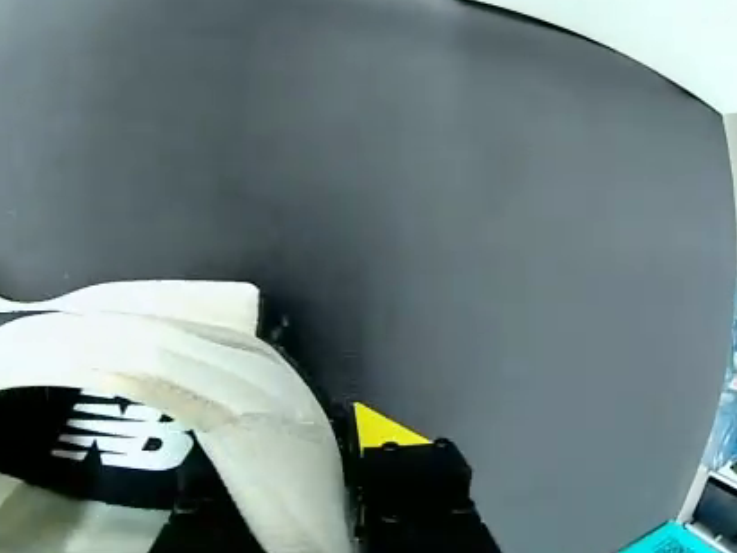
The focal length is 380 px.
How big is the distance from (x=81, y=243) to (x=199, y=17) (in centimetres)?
12.4

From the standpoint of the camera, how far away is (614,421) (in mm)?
193

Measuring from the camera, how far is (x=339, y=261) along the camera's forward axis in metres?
0.16

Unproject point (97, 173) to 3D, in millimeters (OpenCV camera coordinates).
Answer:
(-122, -47, 135)

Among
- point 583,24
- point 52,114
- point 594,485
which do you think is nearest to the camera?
point 52,114

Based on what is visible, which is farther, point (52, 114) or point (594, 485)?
point (594, 485)

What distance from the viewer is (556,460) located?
18.6 centimetres

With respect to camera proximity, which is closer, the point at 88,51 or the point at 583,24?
the point at 88,51

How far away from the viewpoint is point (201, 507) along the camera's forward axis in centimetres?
6.6

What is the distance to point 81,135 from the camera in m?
0.13

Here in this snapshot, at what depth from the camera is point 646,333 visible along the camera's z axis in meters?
0.19

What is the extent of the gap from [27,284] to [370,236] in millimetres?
171

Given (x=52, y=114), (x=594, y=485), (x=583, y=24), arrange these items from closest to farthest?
(x=52, y=114)
(x=583, y=24)
(x=594, y=485)

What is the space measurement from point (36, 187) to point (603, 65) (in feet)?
1.09

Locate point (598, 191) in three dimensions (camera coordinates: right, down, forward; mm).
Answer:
(130, -46, 180)

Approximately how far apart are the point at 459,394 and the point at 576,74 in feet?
0.63

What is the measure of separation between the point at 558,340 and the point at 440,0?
188mm

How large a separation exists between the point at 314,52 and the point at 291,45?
1.2cm

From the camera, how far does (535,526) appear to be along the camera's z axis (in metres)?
0.19

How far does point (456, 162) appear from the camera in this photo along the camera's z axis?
16.4cm

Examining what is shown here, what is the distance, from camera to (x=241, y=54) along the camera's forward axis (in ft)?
0.47

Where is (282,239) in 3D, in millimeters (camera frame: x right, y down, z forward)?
(-35, -15, 152)

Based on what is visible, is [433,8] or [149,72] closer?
[149,72]
